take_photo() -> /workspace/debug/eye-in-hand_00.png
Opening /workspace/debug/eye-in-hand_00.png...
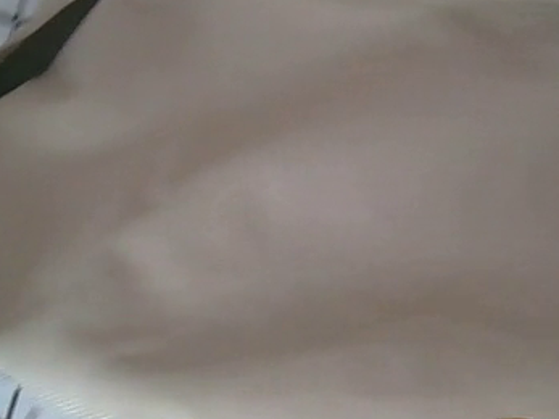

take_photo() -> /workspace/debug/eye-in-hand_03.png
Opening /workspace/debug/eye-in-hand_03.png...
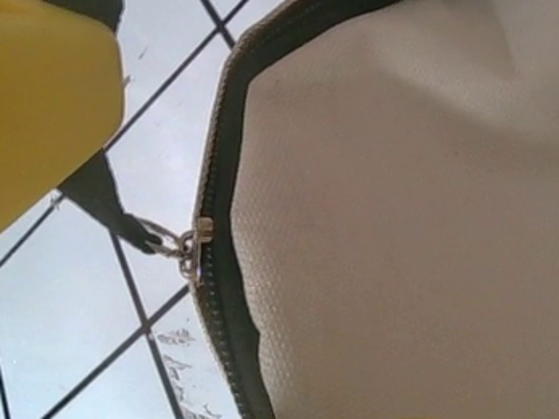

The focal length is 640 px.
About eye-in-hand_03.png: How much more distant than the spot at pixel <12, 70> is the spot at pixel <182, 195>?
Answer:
About 21.4 cm.
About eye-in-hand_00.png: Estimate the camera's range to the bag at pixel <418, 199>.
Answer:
Approximately 17.5 cm.
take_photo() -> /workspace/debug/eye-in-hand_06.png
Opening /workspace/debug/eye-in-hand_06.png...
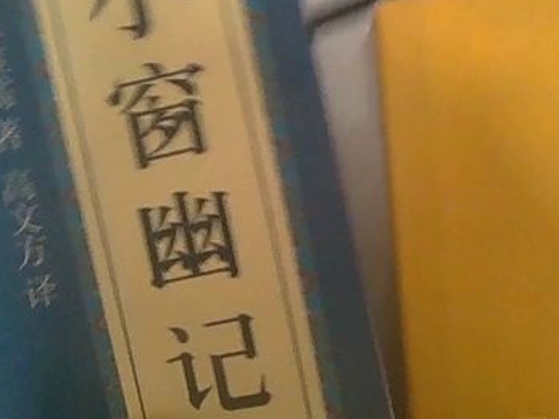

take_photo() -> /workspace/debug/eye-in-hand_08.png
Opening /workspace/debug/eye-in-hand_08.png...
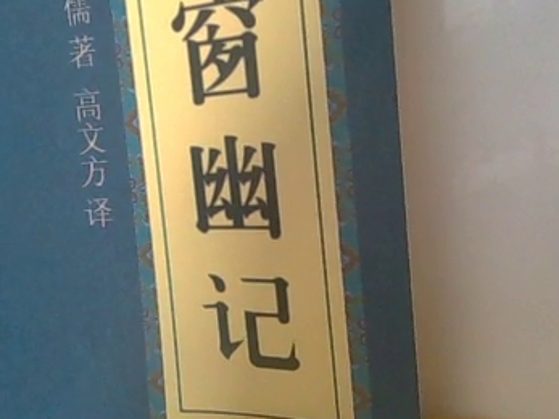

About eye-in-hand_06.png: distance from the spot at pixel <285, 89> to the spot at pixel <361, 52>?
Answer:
The distance is about 1.7 cm.
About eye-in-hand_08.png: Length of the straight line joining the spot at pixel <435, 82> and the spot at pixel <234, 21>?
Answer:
Approximately 2.8 cm.
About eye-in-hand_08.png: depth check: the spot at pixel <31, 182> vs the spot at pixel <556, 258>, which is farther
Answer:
The spot at pixel <31, 182> is the farther one.
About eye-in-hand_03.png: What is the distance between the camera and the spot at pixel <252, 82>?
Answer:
Around 12.5 cm.
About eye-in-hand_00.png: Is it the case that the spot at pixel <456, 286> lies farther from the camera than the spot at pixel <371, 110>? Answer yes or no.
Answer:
No.
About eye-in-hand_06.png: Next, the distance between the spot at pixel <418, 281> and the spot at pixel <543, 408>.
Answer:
Best guess: 2.8 cm.
